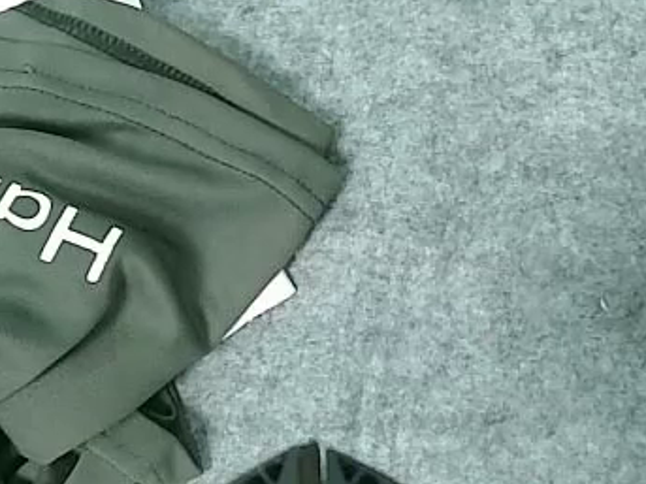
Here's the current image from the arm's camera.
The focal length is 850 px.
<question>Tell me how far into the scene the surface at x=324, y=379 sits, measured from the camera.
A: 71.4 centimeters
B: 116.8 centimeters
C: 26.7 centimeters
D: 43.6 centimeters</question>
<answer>C</answer>
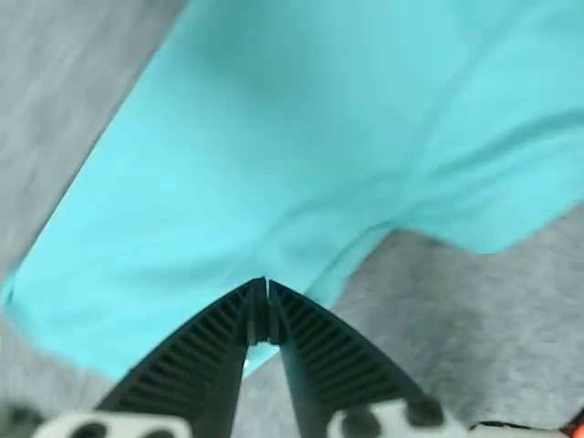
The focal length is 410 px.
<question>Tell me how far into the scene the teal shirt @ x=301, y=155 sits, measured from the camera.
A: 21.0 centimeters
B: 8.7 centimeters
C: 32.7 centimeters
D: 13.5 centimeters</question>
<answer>A</answer>
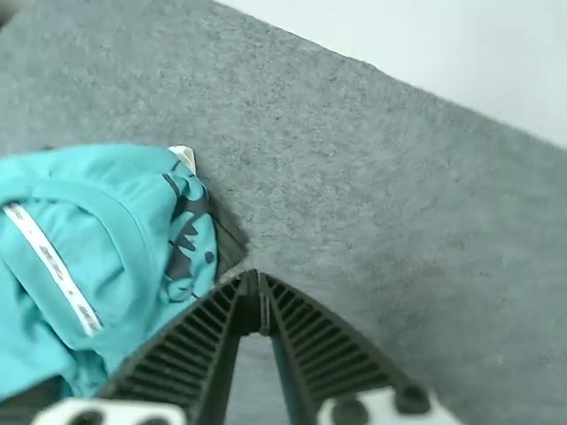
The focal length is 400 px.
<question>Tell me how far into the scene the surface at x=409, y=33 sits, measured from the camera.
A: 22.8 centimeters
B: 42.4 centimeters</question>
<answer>B</answer>
